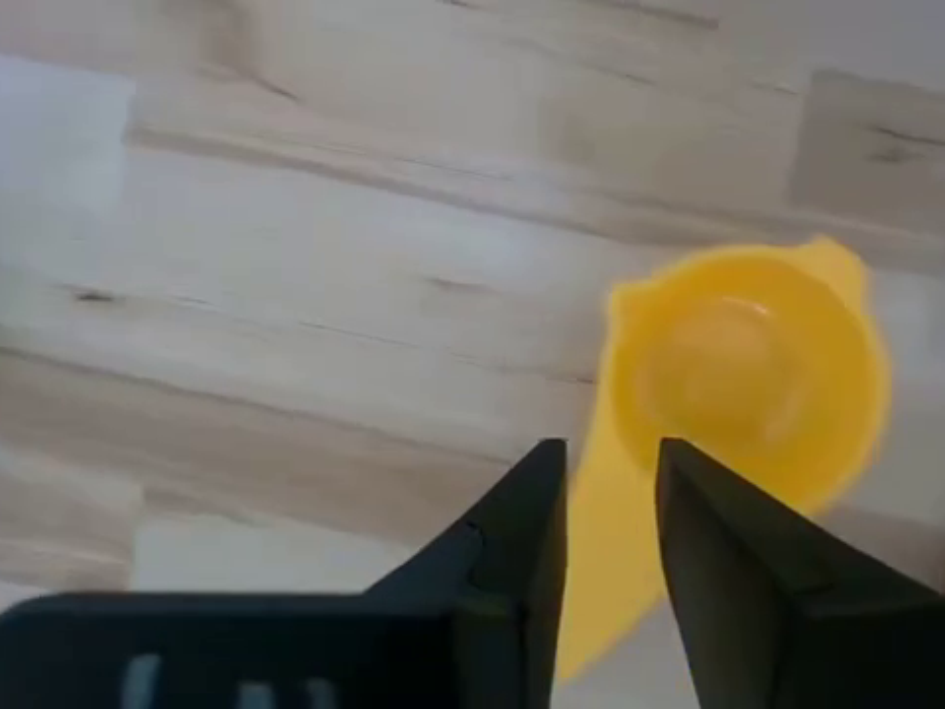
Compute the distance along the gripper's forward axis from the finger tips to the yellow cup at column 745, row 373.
about 7.0 cm
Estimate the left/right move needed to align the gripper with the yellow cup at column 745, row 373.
4.3 cm to the right
